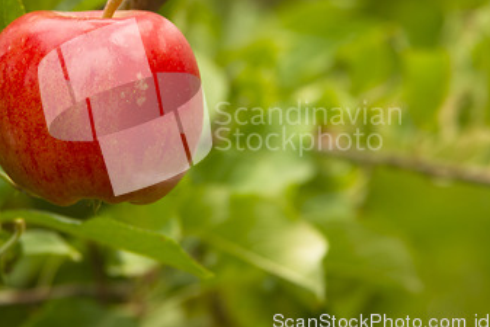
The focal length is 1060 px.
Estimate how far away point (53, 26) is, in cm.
33.7
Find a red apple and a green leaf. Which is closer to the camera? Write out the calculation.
Red apple: pixel (92, 105), depth ≈ 32.6 cm
Green leaf: pixel (117, 237), depth ≈ 38.9 cm
Depths: 32.6 < 38.9
Closer to the camera: red apple
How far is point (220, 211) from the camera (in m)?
0.509
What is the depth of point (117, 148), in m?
0.330
